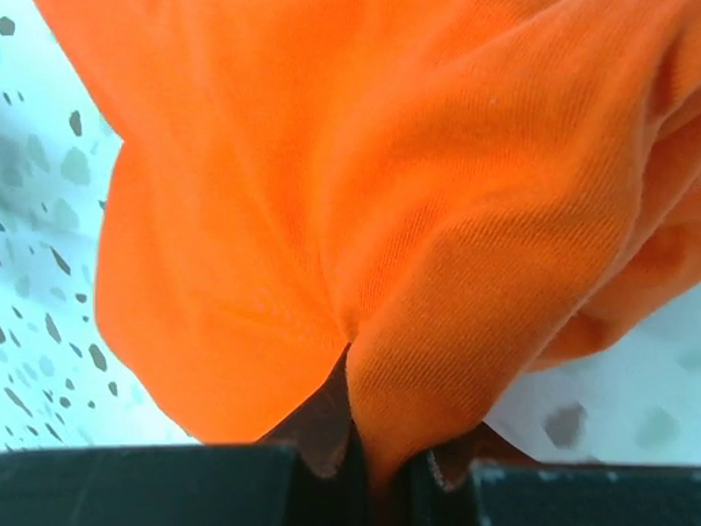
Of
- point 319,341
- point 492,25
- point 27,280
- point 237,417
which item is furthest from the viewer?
point 27,280

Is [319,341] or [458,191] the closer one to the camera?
[458,191]

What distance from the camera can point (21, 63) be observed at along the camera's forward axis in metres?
0.260

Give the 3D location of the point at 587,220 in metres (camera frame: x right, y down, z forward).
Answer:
(0.035, -0.006, 0.076)

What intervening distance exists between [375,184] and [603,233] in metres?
0.046

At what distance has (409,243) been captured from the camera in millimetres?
95

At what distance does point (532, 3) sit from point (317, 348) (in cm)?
10.9

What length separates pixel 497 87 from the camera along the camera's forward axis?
0.086 meters

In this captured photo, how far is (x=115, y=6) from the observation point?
0.612 feet

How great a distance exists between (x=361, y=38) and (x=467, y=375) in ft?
0.278

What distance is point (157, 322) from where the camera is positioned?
20.9 cm

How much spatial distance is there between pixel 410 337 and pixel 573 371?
111 mm

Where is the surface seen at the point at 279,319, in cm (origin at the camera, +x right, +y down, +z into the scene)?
(-2.2, 1.8, 17.3)

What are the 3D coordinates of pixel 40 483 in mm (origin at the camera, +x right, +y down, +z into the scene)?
(-19, 13, 33)

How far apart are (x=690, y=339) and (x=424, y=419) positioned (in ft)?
0.363

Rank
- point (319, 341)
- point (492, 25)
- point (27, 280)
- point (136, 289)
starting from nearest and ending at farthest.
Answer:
1. point (492, 25)
2. point (319, 341)
3. point (136, 289)
4. point (27, 280)

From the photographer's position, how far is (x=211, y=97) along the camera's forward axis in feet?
0.524

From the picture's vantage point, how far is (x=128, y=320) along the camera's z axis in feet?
0.723

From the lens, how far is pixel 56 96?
25.6 cm

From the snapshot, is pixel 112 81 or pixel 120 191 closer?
pixel 112 81

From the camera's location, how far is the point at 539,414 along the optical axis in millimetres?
182

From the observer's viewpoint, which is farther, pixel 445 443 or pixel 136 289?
pixel 136 289
